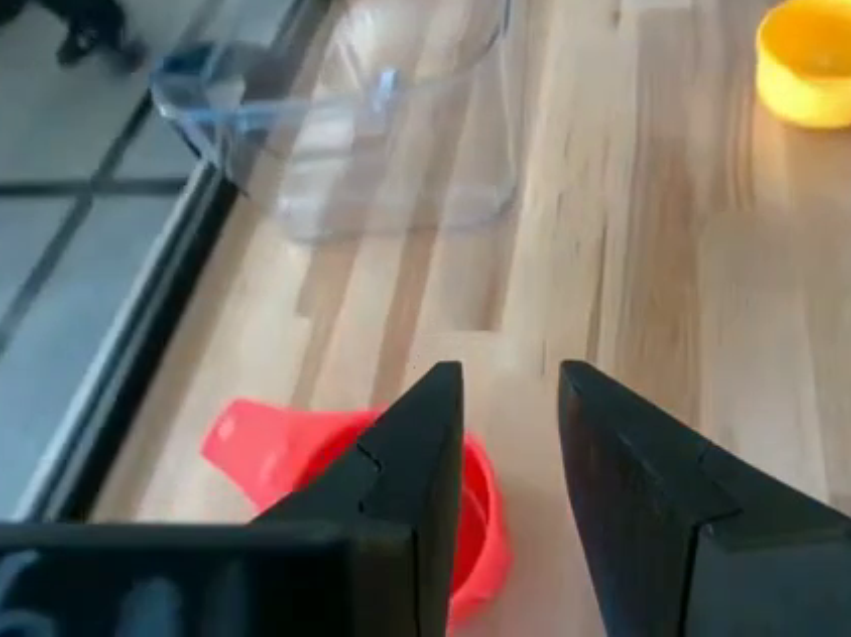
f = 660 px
(1) In tool terms, how much left/right and up/down until the tool tip points at the red cup seen at x=273, y=446? A rough figure will do.
Solution: Left 8 centimetres / down 9 centimetres.
(2) In this picture, how far from the camera is the red cup seen at x=273, y=446? A rough figure will do.
Solution: Roughly 26 centimetres.
